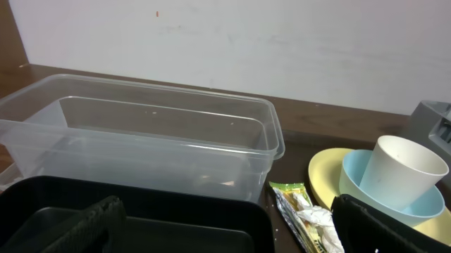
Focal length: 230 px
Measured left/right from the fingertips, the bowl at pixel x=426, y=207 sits 242 millimetres to the right.
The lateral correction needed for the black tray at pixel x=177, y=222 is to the left.
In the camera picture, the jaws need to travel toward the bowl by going down.
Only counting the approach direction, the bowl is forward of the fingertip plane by 133 millimetres.
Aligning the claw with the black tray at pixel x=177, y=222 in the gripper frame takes 56 millimetres to the left and 142 millimetres down.
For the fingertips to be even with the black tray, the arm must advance 117 millimetres.
